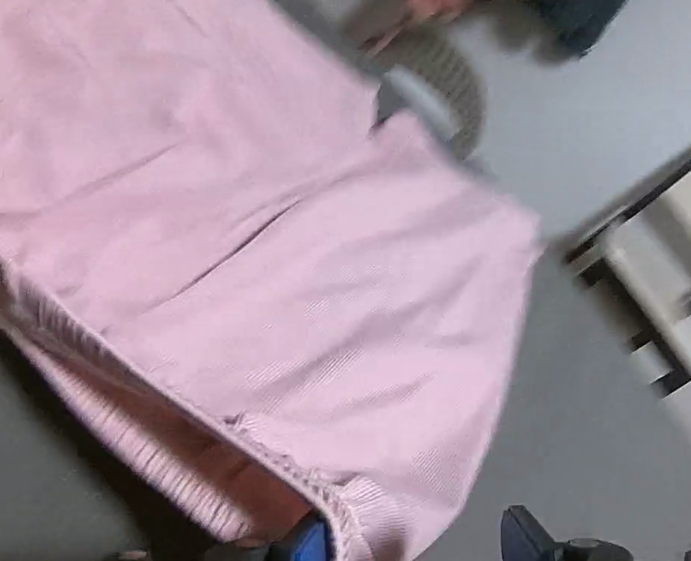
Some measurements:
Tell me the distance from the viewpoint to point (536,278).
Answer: 50.3 cm from the camera.
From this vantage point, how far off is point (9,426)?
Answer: Maybe 14.4 cm.
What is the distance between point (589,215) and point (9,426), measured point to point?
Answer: The distance is about 165.8 cm.
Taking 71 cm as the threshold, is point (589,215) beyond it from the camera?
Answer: yep
